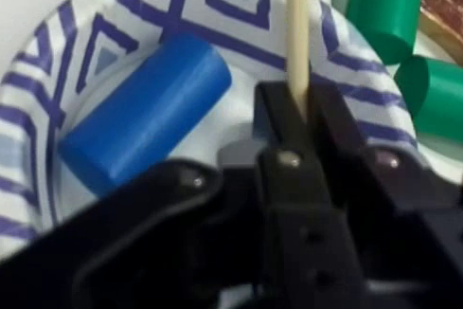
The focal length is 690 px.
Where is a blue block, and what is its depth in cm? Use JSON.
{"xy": [131, 133], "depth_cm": 22.7}
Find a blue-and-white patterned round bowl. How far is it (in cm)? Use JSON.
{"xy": [215, 0], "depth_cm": 25.5}
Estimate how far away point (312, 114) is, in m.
0.154
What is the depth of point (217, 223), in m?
0.120
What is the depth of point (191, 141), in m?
0.259
